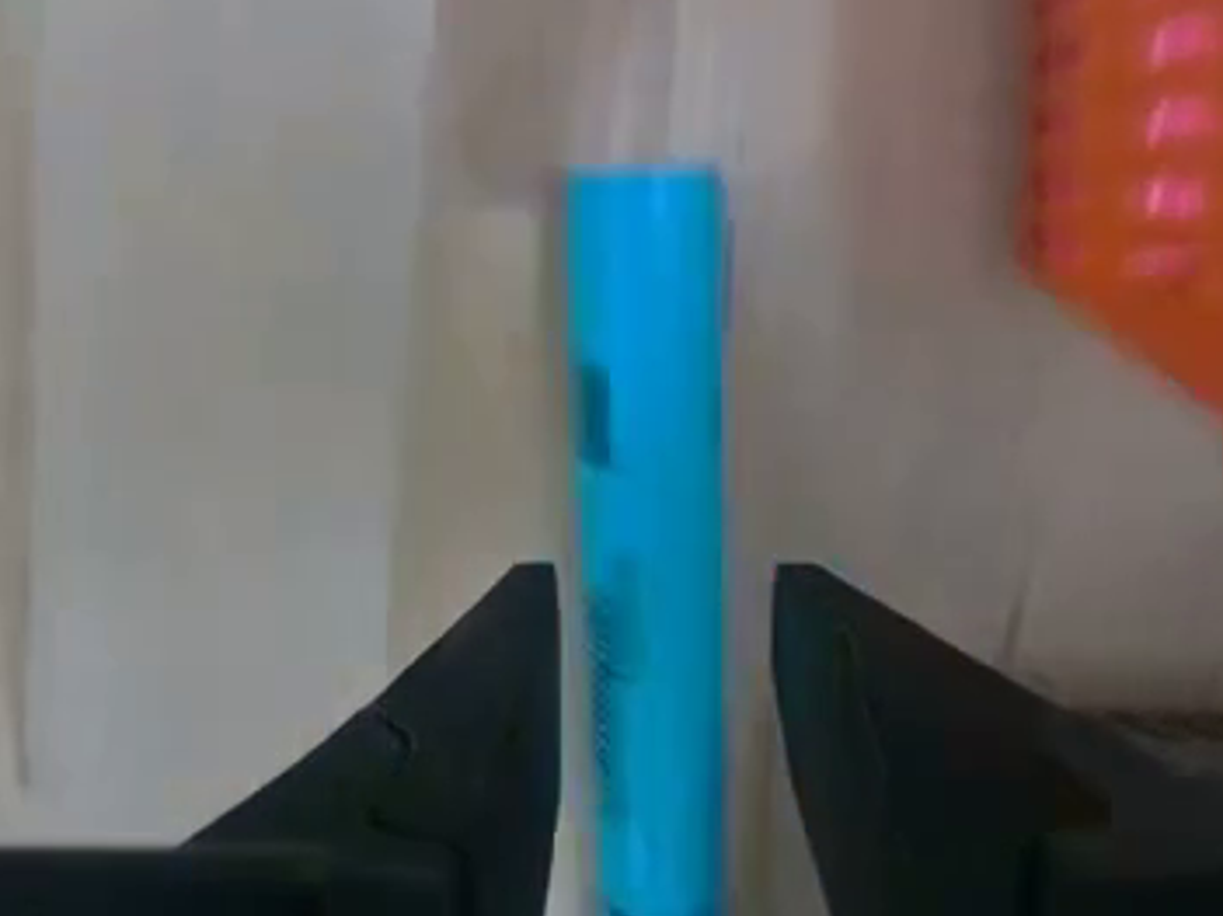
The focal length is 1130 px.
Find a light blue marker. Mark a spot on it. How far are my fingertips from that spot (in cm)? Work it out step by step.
Where the fingertips would meet: at (667, 596), depth ≈ 10.9 cm
Light blue marker: at (642, 207), depth ≈ 12.2 cm
Forward = object depth − fingertip depth = 12.2 − 10.9 = 1.3 cm
Right of the fingertips ≈ -0.1 cm
Down from the fingertips ≈ -4.0 cm
Total distance = √(forward² + right² + down²) = √(1.3² + (-0.1)² + (-4.0)²) = 4.2 cm
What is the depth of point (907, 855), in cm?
7.4
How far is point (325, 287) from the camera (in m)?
0.14
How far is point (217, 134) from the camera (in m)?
0.13
